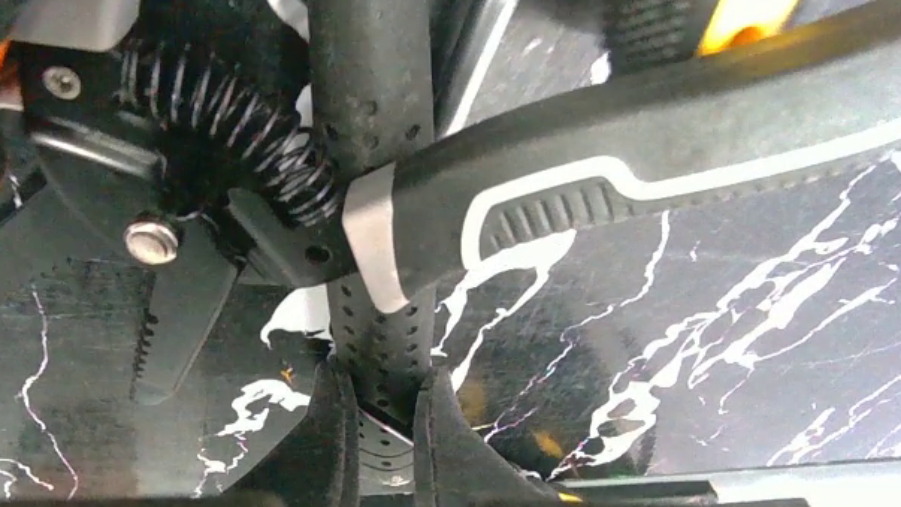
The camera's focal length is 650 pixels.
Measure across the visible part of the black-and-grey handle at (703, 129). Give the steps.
Real size ≈ 1.6 cm
Edges: (681, 64), (726, 197)
Size in the image = sqrt((726 - 681)^2 + (197 - 64)^2) = 140 px
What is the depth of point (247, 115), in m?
0.09
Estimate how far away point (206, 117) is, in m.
0.08
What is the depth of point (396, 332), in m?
0.12
